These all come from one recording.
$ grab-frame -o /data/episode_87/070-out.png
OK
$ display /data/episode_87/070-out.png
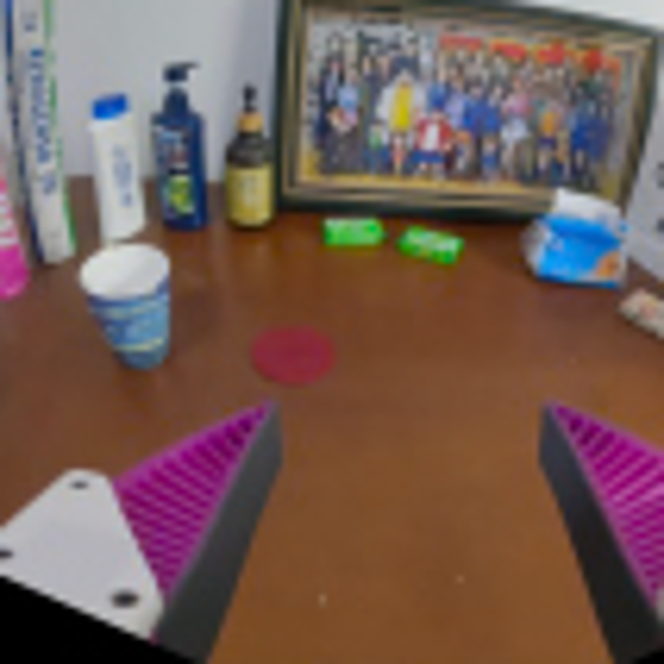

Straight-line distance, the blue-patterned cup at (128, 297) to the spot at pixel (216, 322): 158 millimetres.
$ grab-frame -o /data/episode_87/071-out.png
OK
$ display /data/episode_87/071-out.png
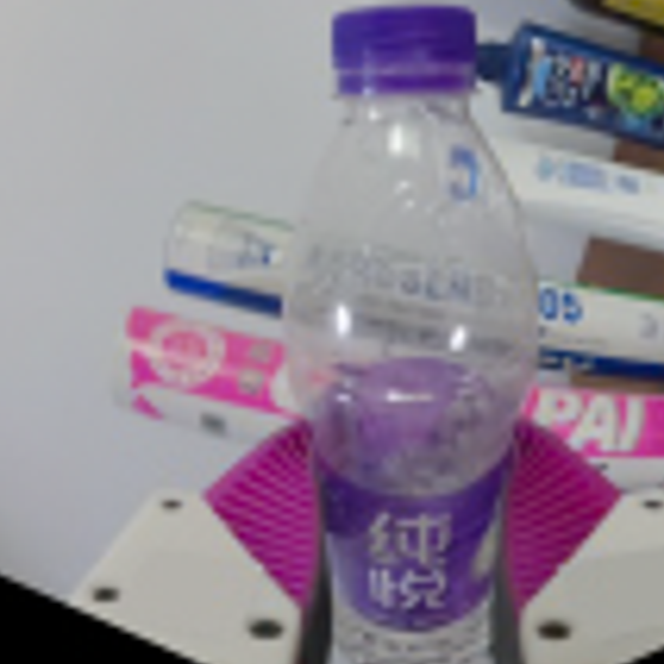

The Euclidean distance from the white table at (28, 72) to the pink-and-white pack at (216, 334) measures 574 millimetres.
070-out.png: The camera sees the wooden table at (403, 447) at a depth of 497 millimetres.
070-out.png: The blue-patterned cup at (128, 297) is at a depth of 479 millimetres.
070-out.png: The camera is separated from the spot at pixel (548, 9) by 643 millimetres.
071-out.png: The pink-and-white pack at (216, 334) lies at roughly 310 millimetres from the camera.
